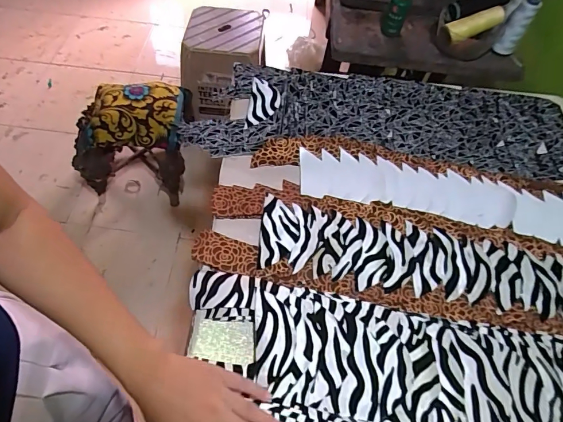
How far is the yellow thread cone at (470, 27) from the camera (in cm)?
76.5
